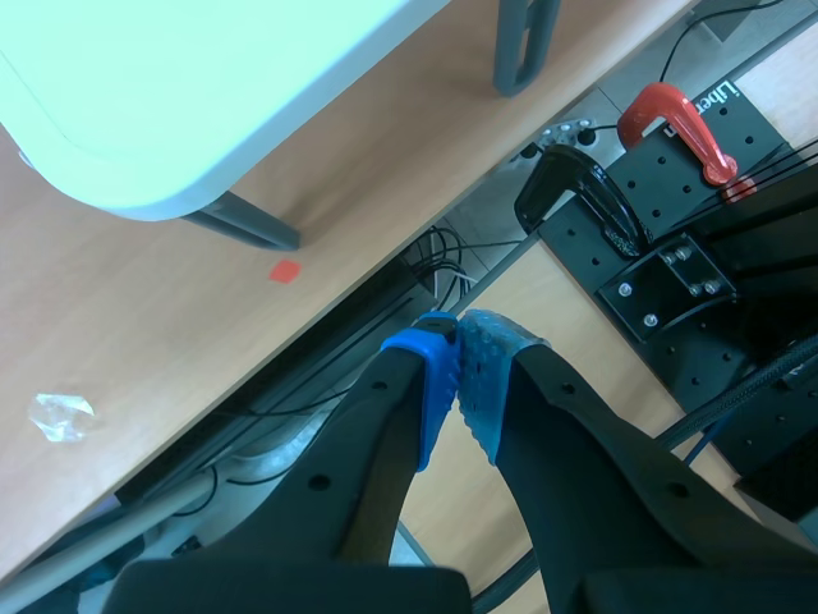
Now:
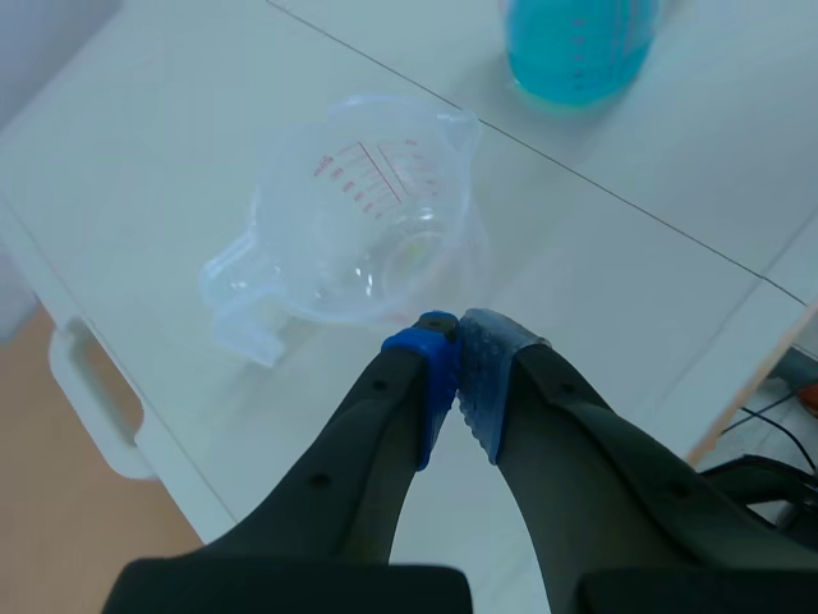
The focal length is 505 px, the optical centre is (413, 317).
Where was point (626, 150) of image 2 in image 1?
out of view
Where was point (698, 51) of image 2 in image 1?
out of view
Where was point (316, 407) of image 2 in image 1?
out of view
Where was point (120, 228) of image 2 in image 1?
out of view
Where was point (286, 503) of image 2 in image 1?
on the gripper
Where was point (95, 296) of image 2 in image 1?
out of view
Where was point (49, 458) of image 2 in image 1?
out of view
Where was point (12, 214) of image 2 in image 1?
out of view
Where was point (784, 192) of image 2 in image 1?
out of view
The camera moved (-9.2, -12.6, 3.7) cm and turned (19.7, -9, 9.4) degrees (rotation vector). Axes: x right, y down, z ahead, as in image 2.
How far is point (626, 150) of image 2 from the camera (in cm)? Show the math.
In image 1: out of view, so can't triangulate
Depth ~ 26.1 cm
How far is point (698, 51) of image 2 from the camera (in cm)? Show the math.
In image 1: out of view, so can't triangulate
Depth ~ 26.7 cm
